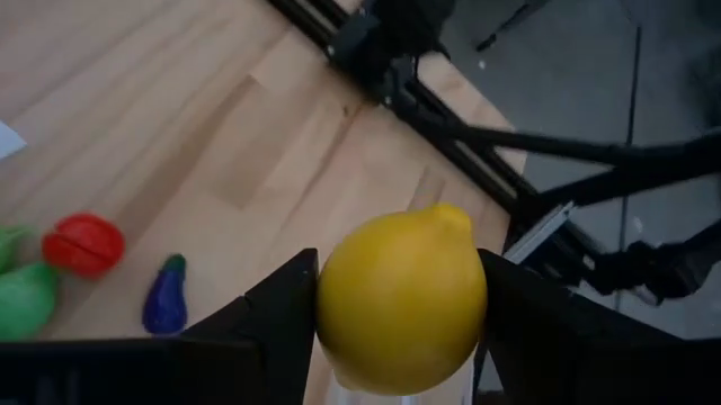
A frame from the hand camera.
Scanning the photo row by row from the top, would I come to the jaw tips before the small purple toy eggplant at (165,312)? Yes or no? Yes.
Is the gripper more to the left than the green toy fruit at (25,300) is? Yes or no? No.
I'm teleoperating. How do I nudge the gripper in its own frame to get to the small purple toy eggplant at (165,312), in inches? 7.3 inches left, 5.6 inches down and 6.7 inches forward.
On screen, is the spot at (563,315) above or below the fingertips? Below.
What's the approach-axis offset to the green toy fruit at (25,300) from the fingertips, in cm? 12.7 centimetres.
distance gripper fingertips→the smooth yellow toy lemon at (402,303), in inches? 1.1 inches.
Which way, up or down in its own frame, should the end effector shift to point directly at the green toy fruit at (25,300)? Down.
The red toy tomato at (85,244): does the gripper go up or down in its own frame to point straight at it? Down.
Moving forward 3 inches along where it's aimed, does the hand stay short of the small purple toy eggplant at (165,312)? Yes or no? Yes.
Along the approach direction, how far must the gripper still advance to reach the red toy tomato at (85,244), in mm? 160 millimetres.
